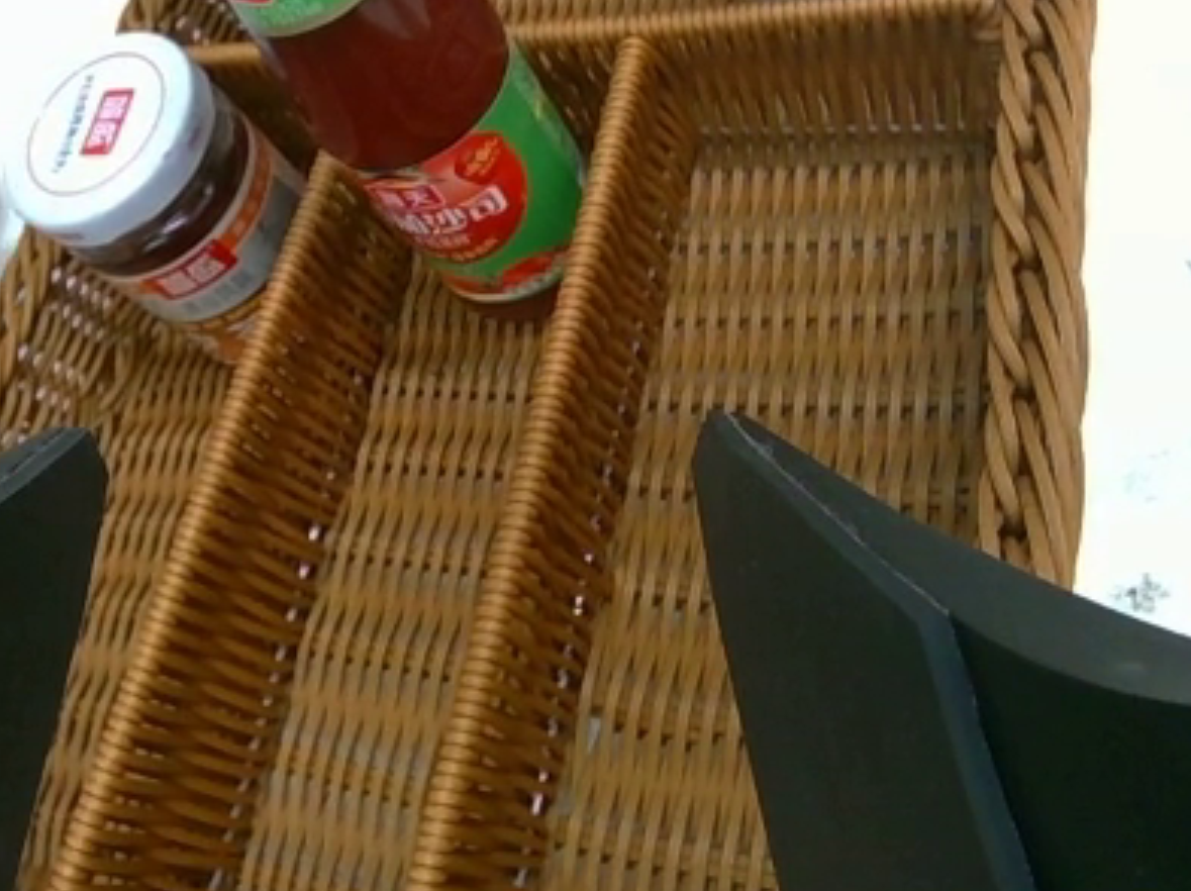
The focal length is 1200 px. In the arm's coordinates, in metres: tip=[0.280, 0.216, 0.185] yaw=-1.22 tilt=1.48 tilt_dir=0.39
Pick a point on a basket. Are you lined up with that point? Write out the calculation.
Basket: at (401, 744)
Spot straight below the gripper: (733, 740)
Error right in the image ≈ -0.081 m
Error up in the image ≈ 0.007 m
Image right, in the arm's axes = (cos(yaw), sin(yaw)) = (cos(-1.22), sin(-1.22)) = (0.344, -0.939)
Image up, in the arm's axes = (-sin(yaw), cos(yaw)) = (0.939, 0.344)
Move = error right × image right + error up × image up = -0.081 × (0.344, -0.939) + 0.007 × (0.939, 0.344) = (-0.021, 0.078) m
Target = tip + move = (0.280, 0.216) + (-0.021, 0.078) = (0.259, 0.294) m
Length of the move = √((-0.021)² + 0.078²) = 0.081 m
Lined up (within 0.02 m)? 0.081 ≥ 0.02, so no
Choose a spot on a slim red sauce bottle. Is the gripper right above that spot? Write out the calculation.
Slim red sauce bottle: at (407, 77)
Spot straight below the gripper: (733, 740)
Error right in the image ≈ -0.024 m
Error up in the image ≈ 0.116 m
Image right, in the arm's axes = (cos(yaw), sin(yaw)) = (cos(-1.22), sin(-1.22)) = (0.344, -0.939)
Image up, in the arm's axes = (-sin(yaw), cos(yaw)) = (0.939, 0.344)
Move = error right × image right + error up × image up = -0.024 × (0.344, -0.939) + 0.116 × (0.939, 0.344) = (0.101, 0.062) m
Target = tip + move = (0.280, 0.216) + (0.101, 0.062) = (0.381, 0.278) m
Length of the move = √(0.101² + 0.062²) = 0.119 m
Lined up (within 0.02 m)? 0.119 ≥ 0.02, so no
